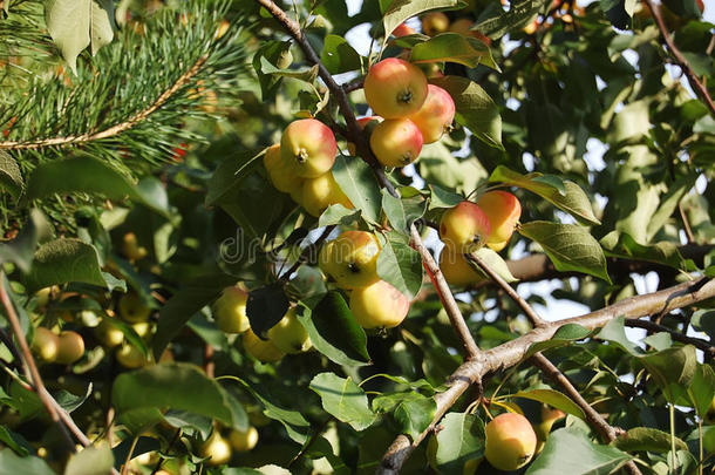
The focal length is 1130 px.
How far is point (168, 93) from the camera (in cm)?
92.6
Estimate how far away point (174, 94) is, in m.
0.928
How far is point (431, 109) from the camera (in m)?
0.782
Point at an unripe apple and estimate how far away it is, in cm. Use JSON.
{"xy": [351, 259], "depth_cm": 75.5}
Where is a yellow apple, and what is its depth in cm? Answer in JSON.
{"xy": [379, 305], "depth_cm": 78.1}
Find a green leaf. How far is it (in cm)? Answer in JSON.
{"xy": [83, 181], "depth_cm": 58.8}
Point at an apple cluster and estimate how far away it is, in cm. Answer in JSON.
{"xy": [403, 112], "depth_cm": 76.0}
